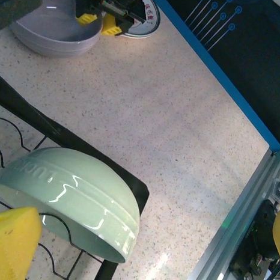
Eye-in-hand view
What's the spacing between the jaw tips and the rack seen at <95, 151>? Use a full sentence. From the fingertips, the distance to the rack seen at <95, 151> comes to 235 millimeters.
